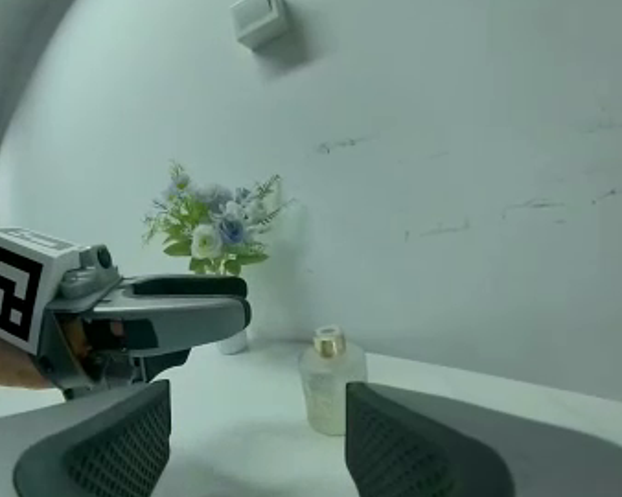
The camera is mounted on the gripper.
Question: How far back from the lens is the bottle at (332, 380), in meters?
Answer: About 0.259 m from the camera.

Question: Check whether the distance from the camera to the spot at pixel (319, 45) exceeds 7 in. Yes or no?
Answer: yes

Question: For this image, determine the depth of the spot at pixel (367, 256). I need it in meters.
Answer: I'd estimate 0.437 m.

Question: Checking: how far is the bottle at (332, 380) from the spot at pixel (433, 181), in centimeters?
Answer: Close to 29.5 cm.

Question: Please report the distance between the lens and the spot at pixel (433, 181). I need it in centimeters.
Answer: 38.7 cm, roughly.

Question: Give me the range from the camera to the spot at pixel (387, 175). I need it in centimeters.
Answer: 40.9 cm, roughly.

